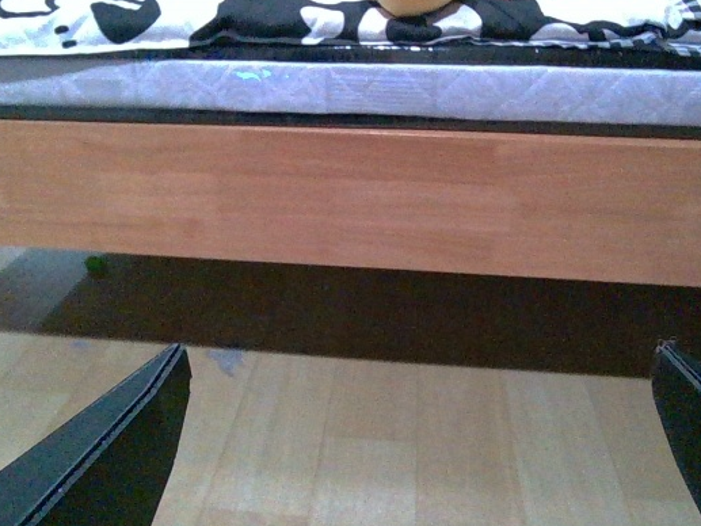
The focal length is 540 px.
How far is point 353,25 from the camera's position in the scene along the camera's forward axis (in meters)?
0.543

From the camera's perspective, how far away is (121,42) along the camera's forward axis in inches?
22.44

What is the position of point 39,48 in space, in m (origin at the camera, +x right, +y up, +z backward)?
(-0.332, 0.230, -0.580)

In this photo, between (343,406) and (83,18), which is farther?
(343,406)

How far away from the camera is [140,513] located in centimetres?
8.5

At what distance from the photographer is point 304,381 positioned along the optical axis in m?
0.851

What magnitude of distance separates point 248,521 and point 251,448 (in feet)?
0.369

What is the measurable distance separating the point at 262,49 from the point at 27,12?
0.843 feet

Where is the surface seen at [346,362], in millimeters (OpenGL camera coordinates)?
(-6, -161, -883)

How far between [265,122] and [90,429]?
531 mm

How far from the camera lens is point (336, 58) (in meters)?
0.548

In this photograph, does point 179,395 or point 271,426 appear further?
point 271,426

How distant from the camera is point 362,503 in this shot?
2.162ft

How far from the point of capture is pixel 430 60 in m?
0.530

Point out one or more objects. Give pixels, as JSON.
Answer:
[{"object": "wooden bed rail", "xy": [373, 201]}]

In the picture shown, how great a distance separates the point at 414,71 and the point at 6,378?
79.5 centimetres

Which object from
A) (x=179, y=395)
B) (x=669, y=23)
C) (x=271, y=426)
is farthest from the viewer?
(x=271, y=426)

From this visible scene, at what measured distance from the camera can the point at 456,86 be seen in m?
0.534
